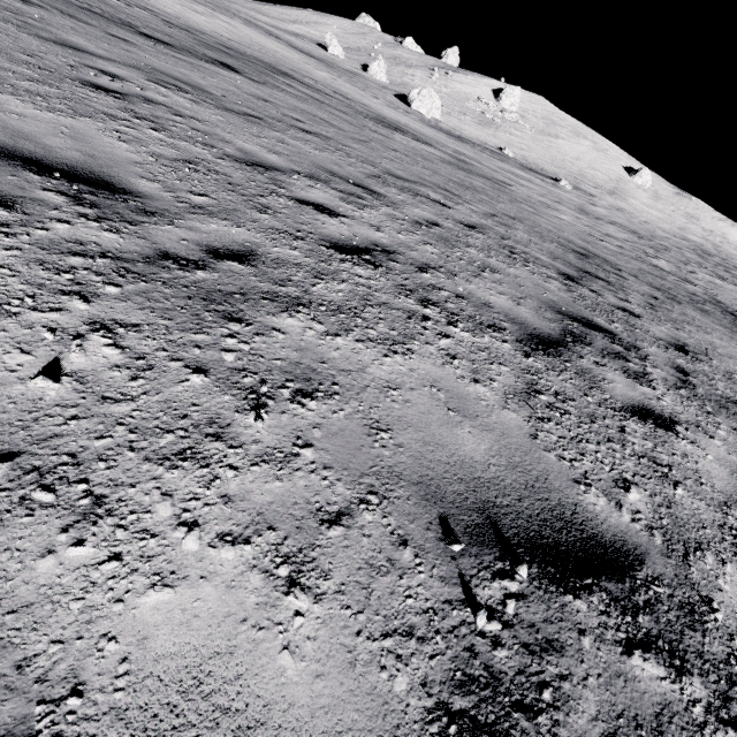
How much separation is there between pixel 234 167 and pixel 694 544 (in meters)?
5.36

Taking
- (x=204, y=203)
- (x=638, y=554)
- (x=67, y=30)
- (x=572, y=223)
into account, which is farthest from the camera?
(x=572, y=223)

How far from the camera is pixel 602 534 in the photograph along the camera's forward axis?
1.97 metres

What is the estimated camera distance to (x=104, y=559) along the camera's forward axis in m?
1.11

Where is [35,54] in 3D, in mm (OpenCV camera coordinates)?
(-4304, -4052, 4758)

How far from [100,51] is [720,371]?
1159cm

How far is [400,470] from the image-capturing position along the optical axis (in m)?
1.77

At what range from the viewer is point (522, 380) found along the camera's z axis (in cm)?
298

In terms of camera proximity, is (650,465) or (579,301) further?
(579,301)

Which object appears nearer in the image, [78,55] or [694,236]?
[78,55]

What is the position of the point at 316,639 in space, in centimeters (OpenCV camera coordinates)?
(-16, 85, 115)

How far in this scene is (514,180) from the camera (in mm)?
21984

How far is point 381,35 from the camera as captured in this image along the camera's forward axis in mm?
74688

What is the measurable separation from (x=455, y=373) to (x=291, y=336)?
3.91 ft

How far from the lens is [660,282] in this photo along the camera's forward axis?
1272 centimetres

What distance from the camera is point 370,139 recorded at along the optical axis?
1077 centimetres

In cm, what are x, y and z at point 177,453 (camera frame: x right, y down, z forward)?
(-74, 33, 143)

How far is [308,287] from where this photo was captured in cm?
281

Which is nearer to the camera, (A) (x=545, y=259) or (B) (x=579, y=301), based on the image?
(B) (x=579, y=301)

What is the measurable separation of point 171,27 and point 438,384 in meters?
17.2

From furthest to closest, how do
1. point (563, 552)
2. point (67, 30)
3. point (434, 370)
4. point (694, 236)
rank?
point (694, 236) > point (67, 30) > point (434, 370) > point (563, 552)

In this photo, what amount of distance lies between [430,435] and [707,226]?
81930 millimetres

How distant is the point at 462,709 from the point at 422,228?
17.5 ft
